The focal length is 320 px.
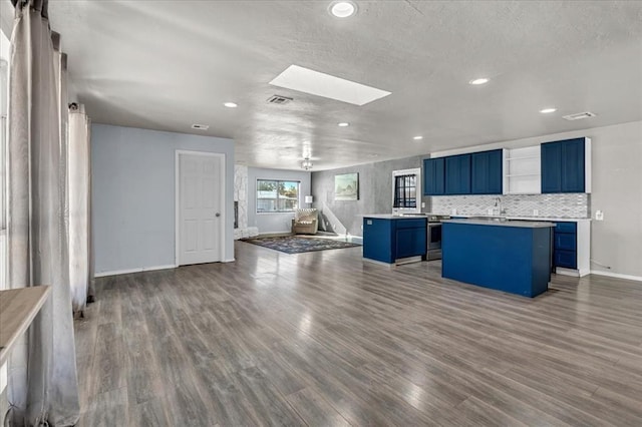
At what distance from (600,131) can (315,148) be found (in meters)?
5.25

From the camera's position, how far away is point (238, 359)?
2.48 m

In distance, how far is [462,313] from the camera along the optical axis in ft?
11.5

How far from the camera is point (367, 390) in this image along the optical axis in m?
2.07

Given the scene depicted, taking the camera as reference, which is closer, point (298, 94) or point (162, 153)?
point (298, 94)

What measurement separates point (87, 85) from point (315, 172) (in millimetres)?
9554

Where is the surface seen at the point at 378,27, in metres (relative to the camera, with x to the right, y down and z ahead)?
(0.41, -1.32, 2.24)

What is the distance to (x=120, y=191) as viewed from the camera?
5.22 meters

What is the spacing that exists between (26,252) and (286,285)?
3.33 meters

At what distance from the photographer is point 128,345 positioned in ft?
8.87

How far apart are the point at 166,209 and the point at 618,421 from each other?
19.7 ft

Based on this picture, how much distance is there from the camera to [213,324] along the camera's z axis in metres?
3.17

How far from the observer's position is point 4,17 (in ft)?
6.40

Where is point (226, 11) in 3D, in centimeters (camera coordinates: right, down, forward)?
(-62, -131, 206)

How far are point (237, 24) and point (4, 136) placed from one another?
176cm

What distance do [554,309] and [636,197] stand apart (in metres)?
2.94

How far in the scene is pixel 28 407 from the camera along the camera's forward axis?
1.62 metres

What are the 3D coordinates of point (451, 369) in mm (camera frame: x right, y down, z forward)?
(963, 1147, 2330)

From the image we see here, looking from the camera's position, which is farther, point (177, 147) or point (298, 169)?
point (298, 169)

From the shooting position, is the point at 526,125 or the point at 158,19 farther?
the point at 526,125

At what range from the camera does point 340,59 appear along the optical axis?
275 cm

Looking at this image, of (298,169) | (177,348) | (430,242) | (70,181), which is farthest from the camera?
(298,169)

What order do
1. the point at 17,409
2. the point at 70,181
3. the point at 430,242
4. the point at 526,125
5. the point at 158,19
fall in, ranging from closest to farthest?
the point at 17,409 < the point at 158,19 < the point at 70,181 < the point at 526,125 < the point at 430,242
